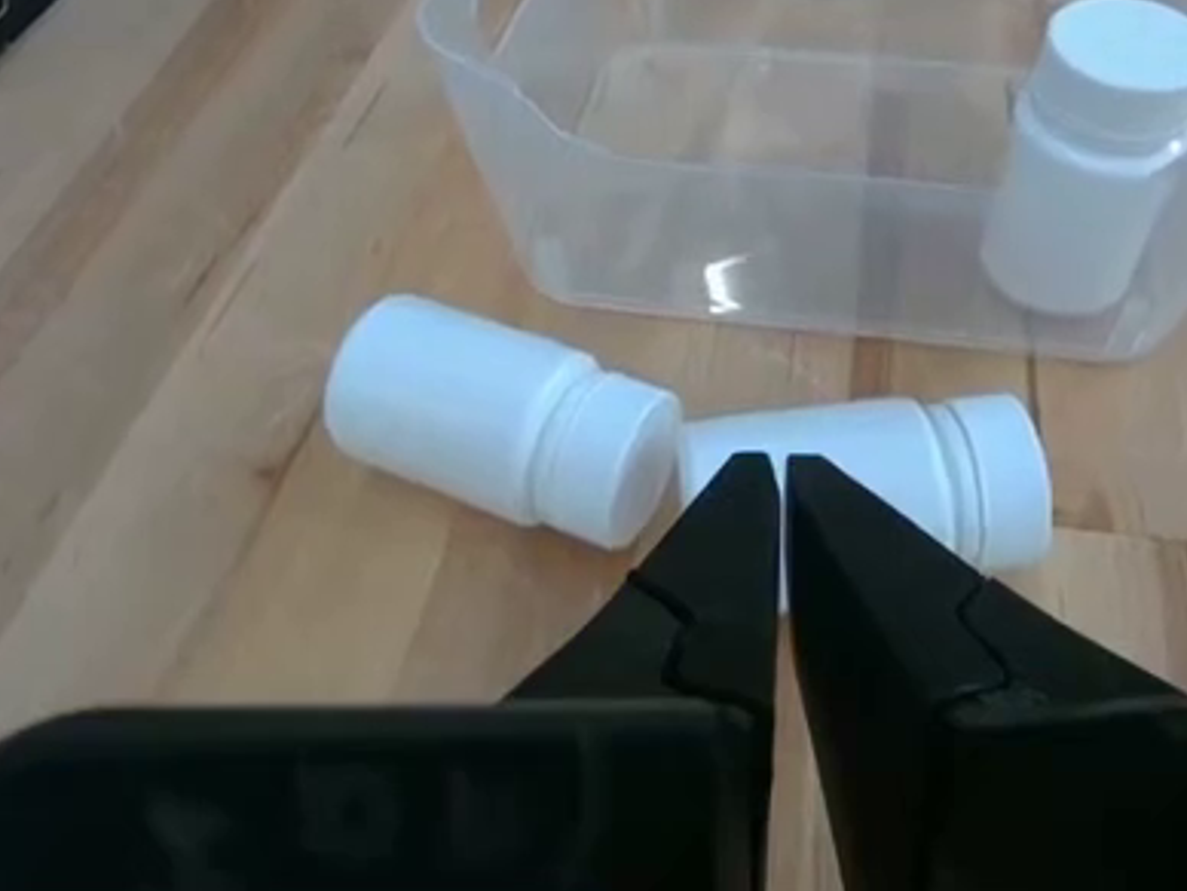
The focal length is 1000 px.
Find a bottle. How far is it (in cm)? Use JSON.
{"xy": [469, 405], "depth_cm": 20.6}
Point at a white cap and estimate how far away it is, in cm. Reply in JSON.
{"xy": [1127, 56], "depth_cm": 21.3}
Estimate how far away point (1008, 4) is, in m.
0.36
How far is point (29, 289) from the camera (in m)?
0.28
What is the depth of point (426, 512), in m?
0.23
